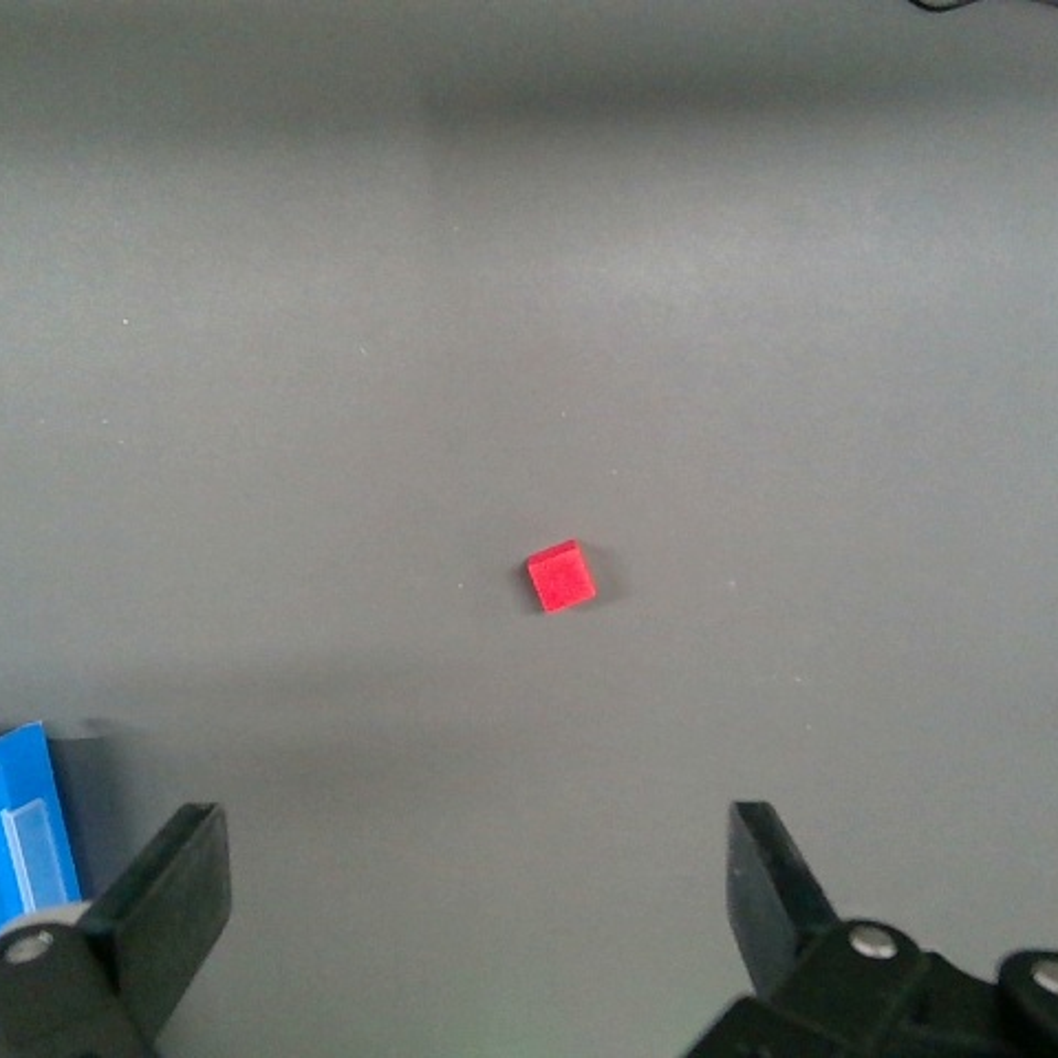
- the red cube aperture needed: 3.8cm
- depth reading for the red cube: 58.7cm
